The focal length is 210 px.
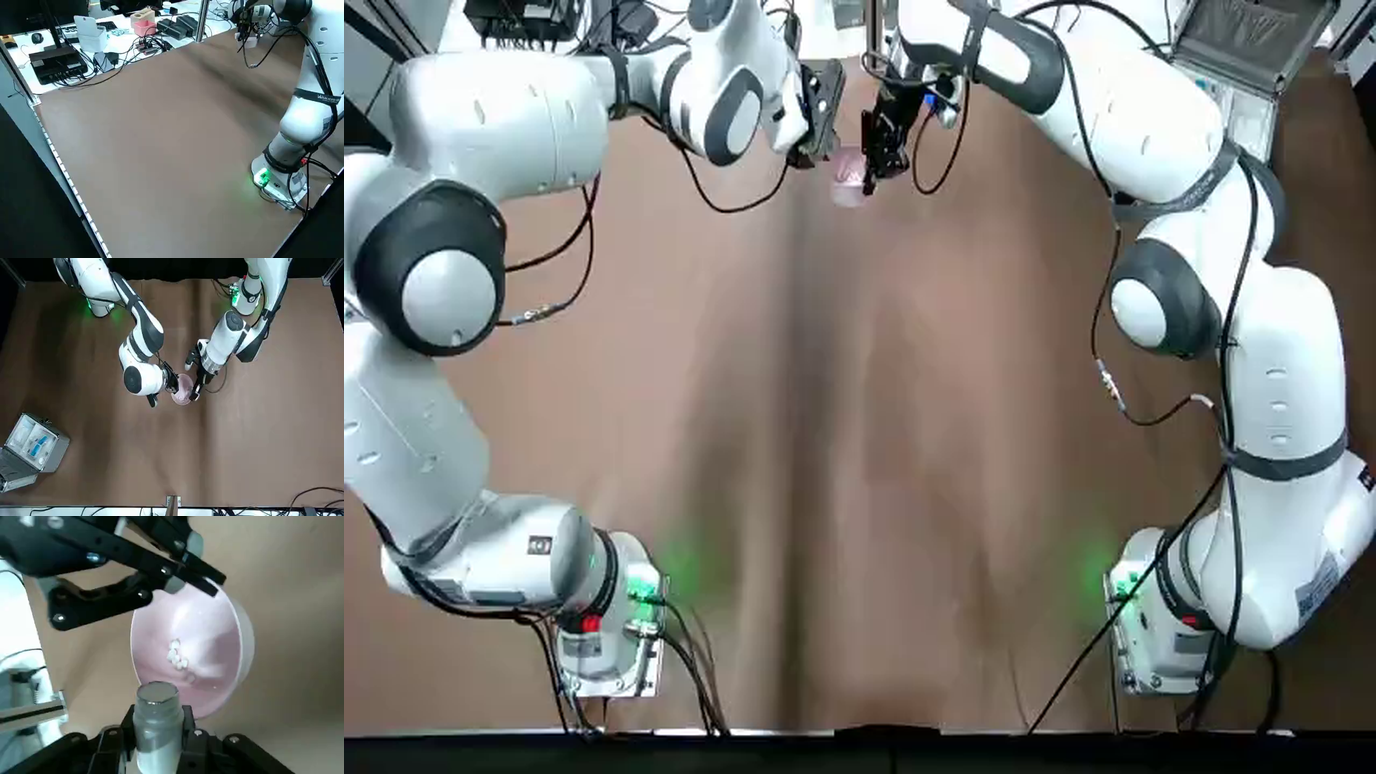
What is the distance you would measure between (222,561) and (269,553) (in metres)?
0.076

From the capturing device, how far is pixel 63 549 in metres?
0.097

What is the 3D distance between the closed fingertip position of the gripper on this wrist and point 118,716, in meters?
0.316

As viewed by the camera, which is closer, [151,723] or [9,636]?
[151,723]

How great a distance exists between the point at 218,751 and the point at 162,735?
3.2 cm

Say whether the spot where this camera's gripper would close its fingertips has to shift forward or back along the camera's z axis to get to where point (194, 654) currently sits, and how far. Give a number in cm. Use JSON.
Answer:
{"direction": "forward", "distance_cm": 5.0}

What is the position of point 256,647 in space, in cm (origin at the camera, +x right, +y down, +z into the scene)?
(13.6, 0.0, 33.8)

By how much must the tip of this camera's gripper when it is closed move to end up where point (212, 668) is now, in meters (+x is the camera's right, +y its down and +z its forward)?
(0.045, -0.032, 0.038)

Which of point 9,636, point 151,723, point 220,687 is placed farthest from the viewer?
point 9,636

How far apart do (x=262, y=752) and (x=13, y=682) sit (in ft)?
1.960

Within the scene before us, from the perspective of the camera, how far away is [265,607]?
0.336 m

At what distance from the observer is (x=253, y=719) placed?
334mm

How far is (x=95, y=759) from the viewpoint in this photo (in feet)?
0.265

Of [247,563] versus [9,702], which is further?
[9,702]

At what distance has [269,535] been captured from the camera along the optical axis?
1.115 feet

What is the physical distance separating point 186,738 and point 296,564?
13.04 inches

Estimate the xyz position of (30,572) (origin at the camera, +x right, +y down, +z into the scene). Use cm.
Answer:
(-6.8, -3.6, 9.8)

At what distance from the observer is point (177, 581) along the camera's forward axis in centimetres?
13.3

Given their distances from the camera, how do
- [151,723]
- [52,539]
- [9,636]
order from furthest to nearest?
[9,636], [151,723], [52,539]

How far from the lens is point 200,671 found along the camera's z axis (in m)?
0.202

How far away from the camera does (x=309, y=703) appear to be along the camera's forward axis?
305 mm

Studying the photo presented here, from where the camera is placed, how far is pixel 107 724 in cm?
44.8

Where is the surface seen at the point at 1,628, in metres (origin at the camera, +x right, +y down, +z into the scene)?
(-0.521, -0.060, 0.627)

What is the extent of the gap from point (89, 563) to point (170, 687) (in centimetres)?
8.3

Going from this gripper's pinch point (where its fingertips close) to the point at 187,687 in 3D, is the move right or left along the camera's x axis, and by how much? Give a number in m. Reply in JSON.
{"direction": "right", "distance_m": 0.022}

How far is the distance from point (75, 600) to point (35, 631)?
1.829ft

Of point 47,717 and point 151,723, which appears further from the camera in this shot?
point 47,717
